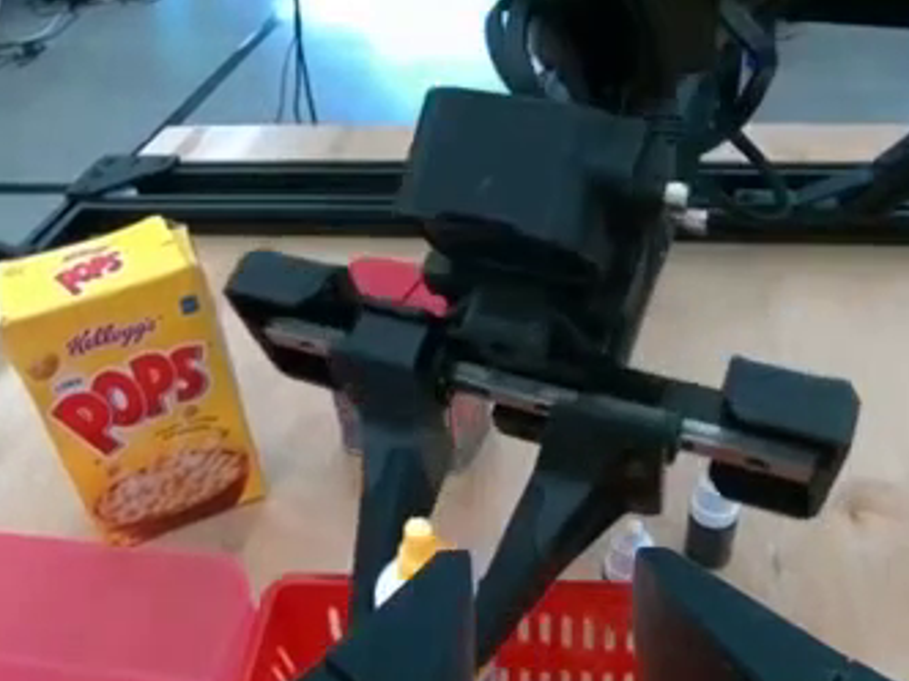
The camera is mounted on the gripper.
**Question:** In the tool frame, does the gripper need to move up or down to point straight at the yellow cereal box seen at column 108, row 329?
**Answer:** Down

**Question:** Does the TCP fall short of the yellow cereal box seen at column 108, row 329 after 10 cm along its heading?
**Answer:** Yes

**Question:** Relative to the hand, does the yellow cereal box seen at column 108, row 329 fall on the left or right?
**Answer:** Left

